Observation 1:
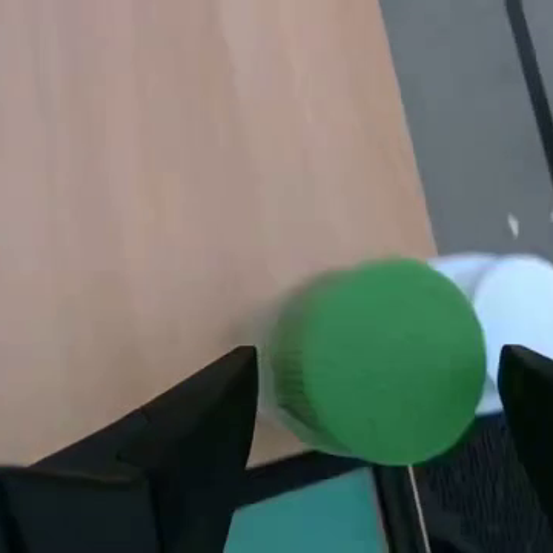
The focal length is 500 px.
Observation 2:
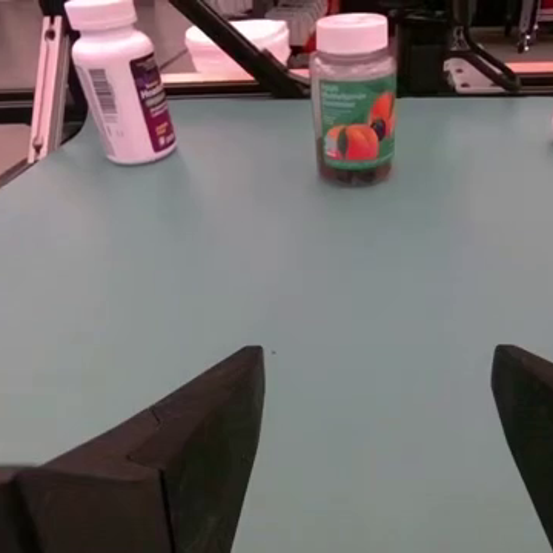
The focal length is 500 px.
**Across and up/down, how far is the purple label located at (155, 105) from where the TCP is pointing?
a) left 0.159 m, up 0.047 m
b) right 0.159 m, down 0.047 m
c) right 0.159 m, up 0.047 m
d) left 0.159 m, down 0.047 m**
a)

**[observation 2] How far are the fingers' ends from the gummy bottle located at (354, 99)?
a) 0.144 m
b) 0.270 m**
b)

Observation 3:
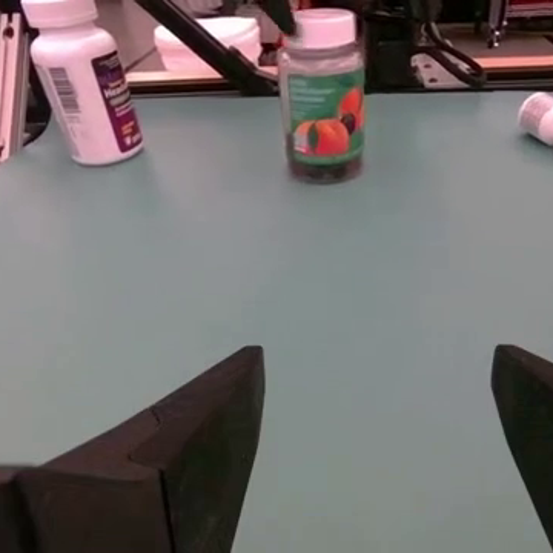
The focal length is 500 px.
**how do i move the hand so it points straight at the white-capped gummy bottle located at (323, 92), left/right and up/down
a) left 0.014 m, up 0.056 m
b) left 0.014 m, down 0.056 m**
a)

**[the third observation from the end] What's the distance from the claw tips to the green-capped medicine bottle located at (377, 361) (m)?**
0.005 m

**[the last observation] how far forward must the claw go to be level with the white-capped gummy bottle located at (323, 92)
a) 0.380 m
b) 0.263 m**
b)

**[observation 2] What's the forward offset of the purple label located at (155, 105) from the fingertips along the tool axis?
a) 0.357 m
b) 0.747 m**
a)

